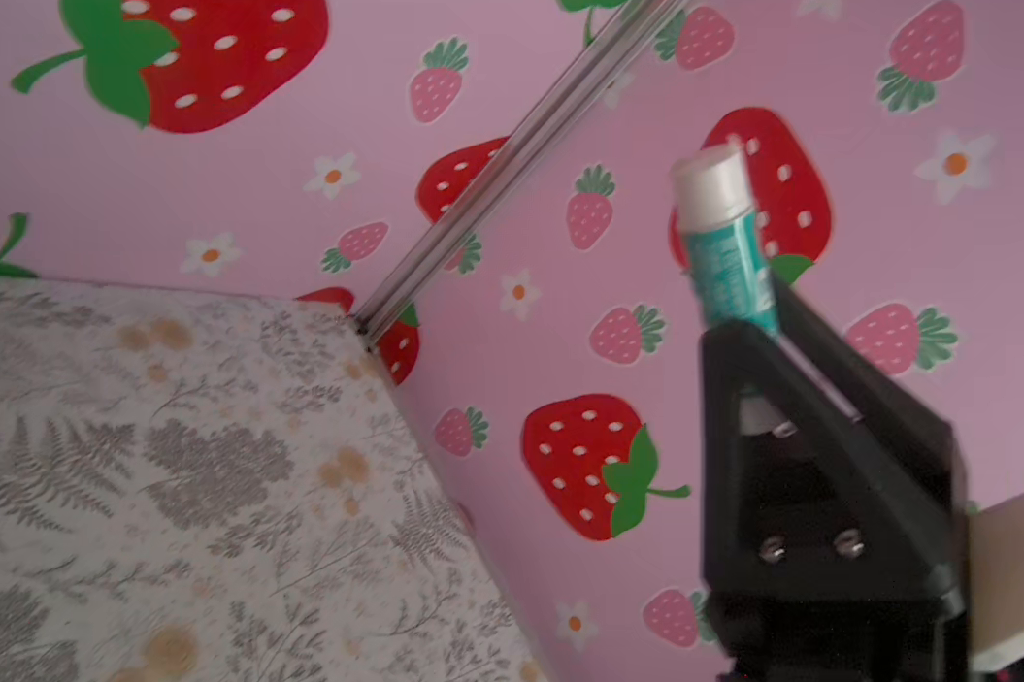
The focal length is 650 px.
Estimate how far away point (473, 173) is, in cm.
80.1
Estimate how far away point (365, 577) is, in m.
0.64
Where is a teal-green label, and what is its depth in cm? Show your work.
Position in the image: (735, 292)
Edges: (696, 292), (770, 272)
Size in the image = √((770 − 696)² + (292 − 272)²) = 77 px
Real size ≈ 1.9 cm
Depth = focal length × real size / size in the image = 650 × 1.9 / 77 = 16.0 cm
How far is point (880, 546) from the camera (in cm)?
16.1
